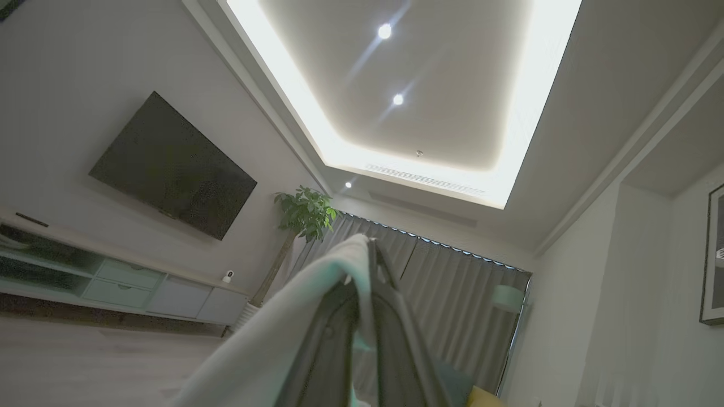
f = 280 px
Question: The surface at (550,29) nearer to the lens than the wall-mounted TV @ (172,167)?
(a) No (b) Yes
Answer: (b) Yes

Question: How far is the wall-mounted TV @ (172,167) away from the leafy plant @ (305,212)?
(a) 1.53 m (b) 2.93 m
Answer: (a) 1.53 m

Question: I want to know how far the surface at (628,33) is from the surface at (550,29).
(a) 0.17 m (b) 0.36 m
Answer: (b) 0.36 m

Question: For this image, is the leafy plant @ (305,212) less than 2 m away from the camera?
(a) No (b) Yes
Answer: (a) No

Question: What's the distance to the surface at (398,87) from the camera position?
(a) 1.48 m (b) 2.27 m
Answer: (b) 2.27 m

